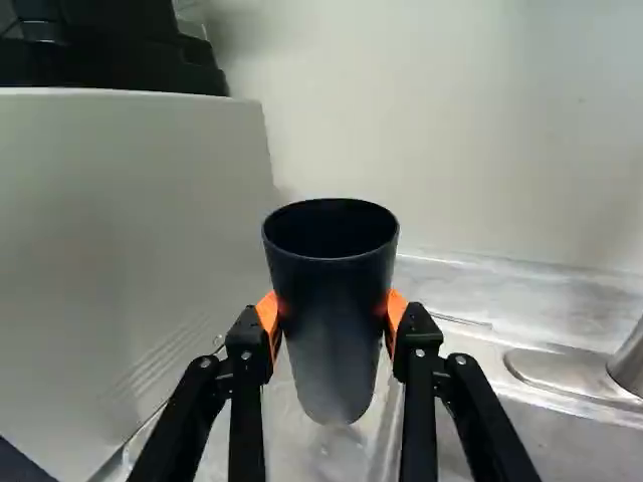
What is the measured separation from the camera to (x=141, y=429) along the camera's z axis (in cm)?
23.9

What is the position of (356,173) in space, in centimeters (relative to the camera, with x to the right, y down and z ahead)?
(4.2, -12.6, 39.1)

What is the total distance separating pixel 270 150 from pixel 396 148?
222 mm

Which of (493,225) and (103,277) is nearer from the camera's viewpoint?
(103,277)

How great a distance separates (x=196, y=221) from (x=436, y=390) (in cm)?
26.5

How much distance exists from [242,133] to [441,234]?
0.323 meters

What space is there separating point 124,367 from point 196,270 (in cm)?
10.7

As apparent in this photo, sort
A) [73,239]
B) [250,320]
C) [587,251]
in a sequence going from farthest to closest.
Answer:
[587,251] → [73,239] → [250,320]

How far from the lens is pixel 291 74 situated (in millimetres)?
365

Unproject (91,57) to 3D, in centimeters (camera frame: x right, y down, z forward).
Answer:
(-19.4, -15.7, 18.7)

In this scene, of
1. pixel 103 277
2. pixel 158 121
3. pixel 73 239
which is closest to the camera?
pixel 73 239

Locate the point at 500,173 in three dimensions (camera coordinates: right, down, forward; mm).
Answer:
(226, -102, 315)

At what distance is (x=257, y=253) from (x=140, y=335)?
0.566ft

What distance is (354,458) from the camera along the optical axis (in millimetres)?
226

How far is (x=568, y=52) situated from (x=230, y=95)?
46.6 centimetres

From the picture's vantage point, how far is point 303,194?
44.5 cm

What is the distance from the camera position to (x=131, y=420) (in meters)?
0.228

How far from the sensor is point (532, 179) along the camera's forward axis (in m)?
0.305

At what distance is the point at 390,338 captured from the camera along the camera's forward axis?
0.135 meters

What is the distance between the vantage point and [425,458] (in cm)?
8.1

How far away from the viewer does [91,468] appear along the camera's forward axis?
199 mm

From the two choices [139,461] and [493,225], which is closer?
[139,461]

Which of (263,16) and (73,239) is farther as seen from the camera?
(263,16)
